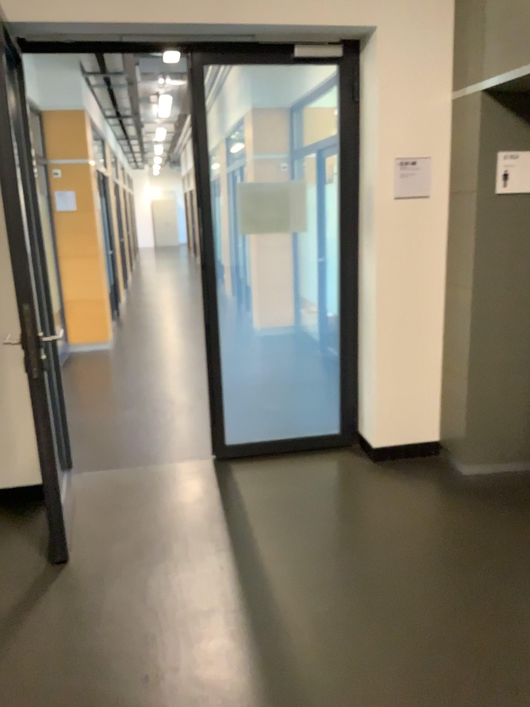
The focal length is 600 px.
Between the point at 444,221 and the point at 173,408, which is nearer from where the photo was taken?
the point at 444,221

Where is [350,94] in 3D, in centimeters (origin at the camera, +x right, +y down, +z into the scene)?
(49, -142, 336)

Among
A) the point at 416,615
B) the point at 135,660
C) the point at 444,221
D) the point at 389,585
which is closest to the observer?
the point at 135,660

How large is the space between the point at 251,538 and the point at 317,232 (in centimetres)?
182

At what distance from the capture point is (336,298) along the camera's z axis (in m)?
3.71

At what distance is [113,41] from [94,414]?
8.70ft

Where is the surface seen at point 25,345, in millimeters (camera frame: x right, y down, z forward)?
(-1052, -2, 2619)

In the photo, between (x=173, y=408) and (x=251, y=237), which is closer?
(x=251, y=237)

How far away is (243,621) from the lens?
90.9 inches

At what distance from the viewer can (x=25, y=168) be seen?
2395 millimetres

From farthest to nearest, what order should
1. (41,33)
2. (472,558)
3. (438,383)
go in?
(438,383), (41,33), (472,558)

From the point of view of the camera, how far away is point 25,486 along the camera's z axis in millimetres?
3352

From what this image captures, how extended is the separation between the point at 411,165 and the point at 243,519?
2.12 metres

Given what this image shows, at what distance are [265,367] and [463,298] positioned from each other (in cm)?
124

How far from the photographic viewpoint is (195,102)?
133 inches

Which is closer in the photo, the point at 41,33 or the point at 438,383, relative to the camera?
the point at 41,33

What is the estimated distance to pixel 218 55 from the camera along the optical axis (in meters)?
3.27

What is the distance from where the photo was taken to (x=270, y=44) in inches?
126

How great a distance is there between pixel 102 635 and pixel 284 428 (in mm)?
1841

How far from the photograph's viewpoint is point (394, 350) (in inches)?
140

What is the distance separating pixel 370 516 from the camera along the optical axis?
9.96 ft

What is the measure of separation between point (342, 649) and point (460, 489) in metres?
1.42

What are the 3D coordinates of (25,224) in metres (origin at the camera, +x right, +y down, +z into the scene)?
(-0.97, -0.50, 2.42)
